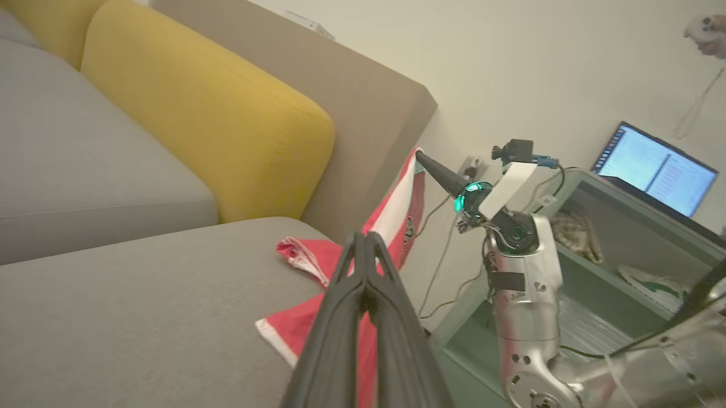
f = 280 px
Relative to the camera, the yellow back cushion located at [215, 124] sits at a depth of 82.1 cm.
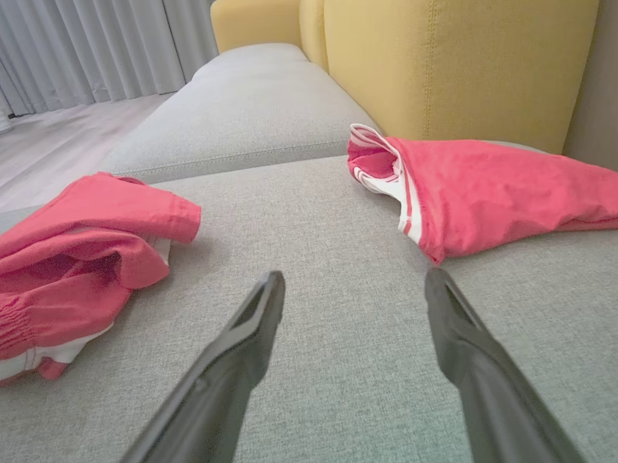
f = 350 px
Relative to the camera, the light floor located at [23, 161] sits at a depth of 216.6 cm.
